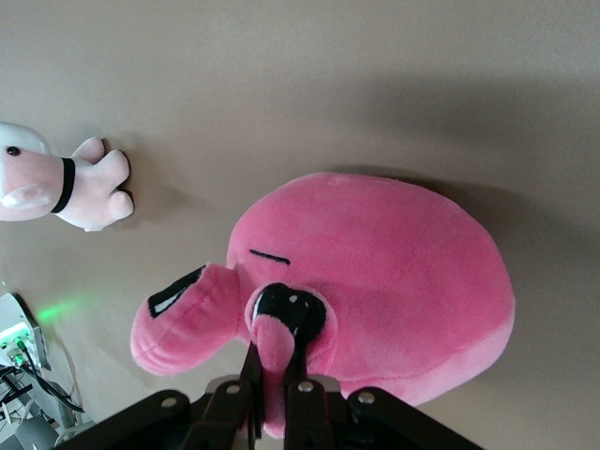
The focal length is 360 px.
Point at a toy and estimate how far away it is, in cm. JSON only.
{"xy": [394, 272], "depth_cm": 19.5}
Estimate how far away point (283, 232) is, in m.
0.22
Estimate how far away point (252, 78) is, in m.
0.33
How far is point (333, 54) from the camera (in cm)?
27.8
